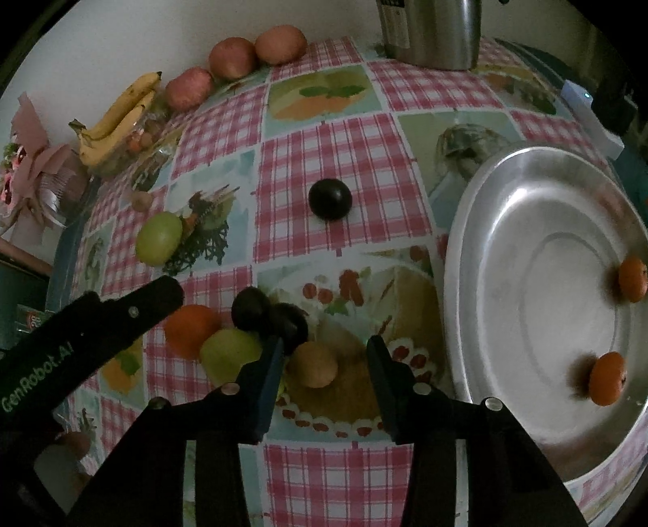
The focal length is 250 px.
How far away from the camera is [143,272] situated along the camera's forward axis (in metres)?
0.21

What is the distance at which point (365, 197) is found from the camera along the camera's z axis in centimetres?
16.2

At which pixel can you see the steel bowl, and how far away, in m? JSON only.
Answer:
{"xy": [478, 227], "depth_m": 0.120}

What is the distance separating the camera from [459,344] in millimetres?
96

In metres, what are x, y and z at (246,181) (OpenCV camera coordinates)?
(-0.066, -0.084, 0.195)

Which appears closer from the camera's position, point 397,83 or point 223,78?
point 397,83

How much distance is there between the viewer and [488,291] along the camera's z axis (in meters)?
0.12

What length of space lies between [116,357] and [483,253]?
34.3 cm

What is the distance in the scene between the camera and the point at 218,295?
0.17 meters

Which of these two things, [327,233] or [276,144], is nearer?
[327,233]

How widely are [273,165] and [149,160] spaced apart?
0.790ft

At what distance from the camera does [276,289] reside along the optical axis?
16.1 centimetres

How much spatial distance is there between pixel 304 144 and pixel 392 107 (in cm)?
8.8

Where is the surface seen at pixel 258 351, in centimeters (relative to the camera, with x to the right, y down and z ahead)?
(-3.5, 4.0, 13.0)

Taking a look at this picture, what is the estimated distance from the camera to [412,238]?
146mm

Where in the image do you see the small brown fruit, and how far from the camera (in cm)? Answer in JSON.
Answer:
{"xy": [313, 363], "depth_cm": 12.3}

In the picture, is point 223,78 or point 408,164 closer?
point 408,164

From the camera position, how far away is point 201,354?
12.7 cm

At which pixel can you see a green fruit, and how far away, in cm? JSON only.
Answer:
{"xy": [229, 355], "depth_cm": 12.2}

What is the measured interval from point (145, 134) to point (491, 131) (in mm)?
455
